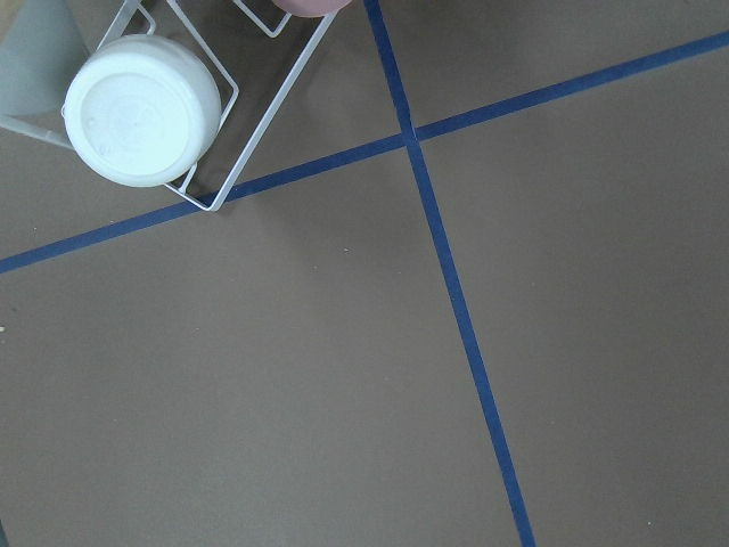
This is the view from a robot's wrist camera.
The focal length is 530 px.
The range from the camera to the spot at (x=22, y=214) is 404 millimetres.
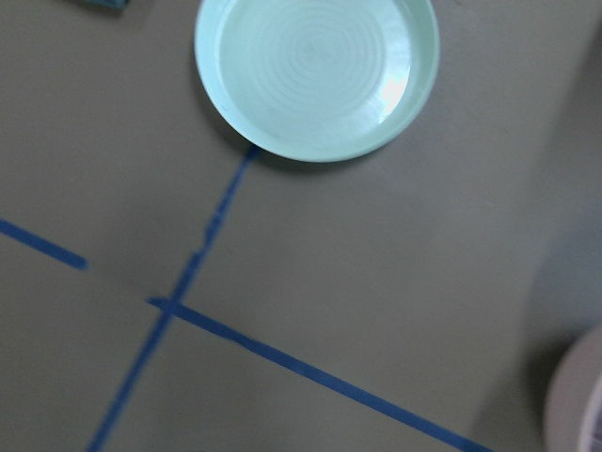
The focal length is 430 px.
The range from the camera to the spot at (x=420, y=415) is 335 millimetres.
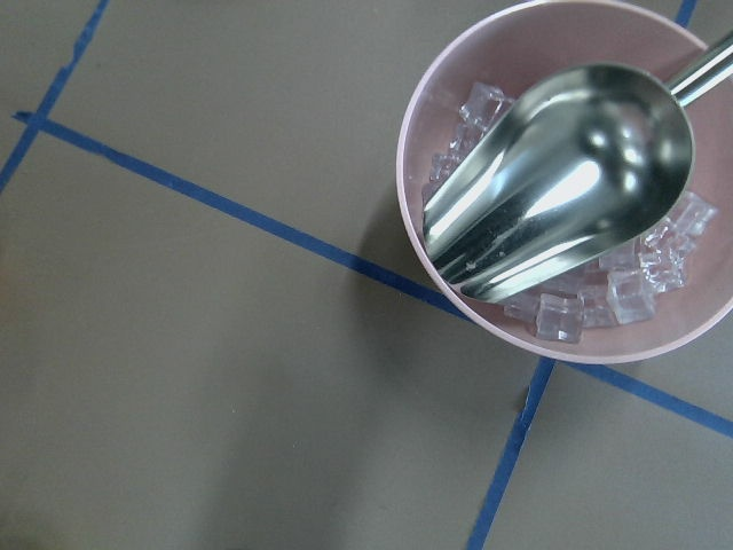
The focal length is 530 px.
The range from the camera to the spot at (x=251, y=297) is 365 millimetres.
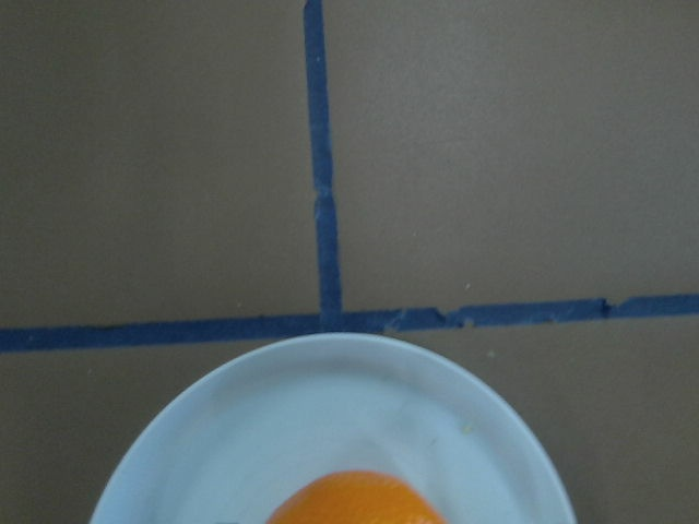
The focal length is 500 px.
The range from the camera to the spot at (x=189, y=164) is 232 millimetres.
